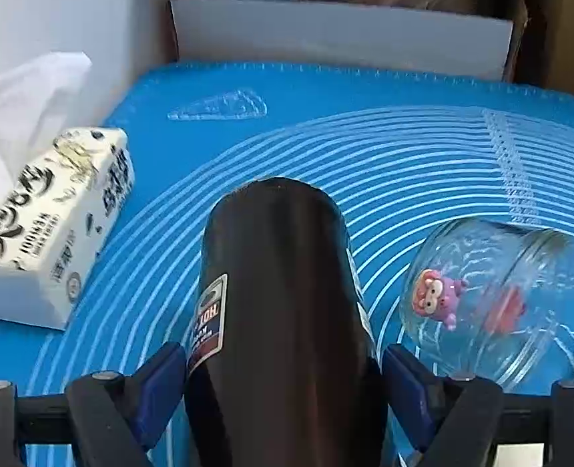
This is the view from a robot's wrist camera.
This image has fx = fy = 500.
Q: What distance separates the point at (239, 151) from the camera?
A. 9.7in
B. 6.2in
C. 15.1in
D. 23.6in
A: C.
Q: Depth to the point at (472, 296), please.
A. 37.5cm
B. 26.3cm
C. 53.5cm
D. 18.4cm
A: D.
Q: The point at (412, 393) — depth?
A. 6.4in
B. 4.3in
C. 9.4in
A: B.
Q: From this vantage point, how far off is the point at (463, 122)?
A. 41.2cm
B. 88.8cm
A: A.
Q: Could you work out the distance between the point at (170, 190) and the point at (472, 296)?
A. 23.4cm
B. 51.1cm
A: A.
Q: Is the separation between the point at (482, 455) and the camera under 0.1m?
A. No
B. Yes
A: B.
